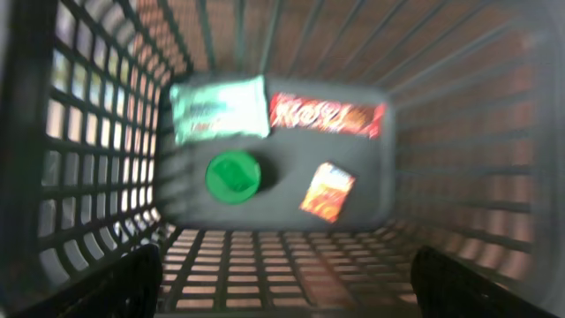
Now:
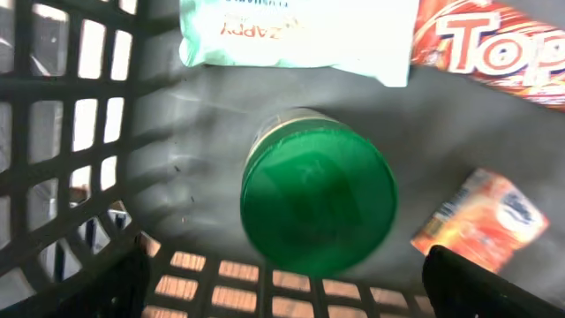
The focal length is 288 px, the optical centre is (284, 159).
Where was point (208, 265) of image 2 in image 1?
[200, 232]
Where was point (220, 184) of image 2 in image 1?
[201, 196]
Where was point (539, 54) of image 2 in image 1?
[321, 112]
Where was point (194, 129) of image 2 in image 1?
[185, 173]
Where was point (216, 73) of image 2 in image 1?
[192, 147]
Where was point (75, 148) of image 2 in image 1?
[141, 180]
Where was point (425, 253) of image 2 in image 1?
[304, 207]
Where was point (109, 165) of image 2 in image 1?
[150, 191]
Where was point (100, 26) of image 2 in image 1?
[147, 135]
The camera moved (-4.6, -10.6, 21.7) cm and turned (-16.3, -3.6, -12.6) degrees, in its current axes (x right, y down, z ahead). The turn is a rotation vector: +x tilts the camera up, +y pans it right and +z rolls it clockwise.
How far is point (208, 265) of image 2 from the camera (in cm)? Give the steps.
Same point in image 1: (200, 232)
Lens distortion: small
With the camera's turn undone = (200, 232) rotated by (16.3, 3.6, 12.6) degrees = (216, 131)
Parallax in y = 131 - 265 = -134 px
Pixels from centre = 131 - 159 = -28 px
Depth = (focal length * move down - pixels from centre * move ahead) / parallax = (288 * (-10.6) - (-28) * 21.7) / (-134) = (-3052.8 - (-607.6)) / (-134) = -2445.2 / (-134) = 18.2 cm
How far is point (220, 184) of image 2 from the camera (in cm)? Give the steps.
Same point in image 1: (201, 196)
Lens distortion: small
With the camera's turn undone = (201, 196) rotated by (16.3, 3.6, 12.6) degrees = (222, 97)
Parallax in y = 97 - 184 = -87 px
Pixels from centre = 97 - 159 = -62 px
Depth = (focal length * move down - pixels from centre * move ahead) / parallax = (288 * (-10.6) - (-62) * 21.7) / (-87) = (-3052.8 - (-1345.4)) / (-87) = -1707.4 / (-87) = 19.6 cm
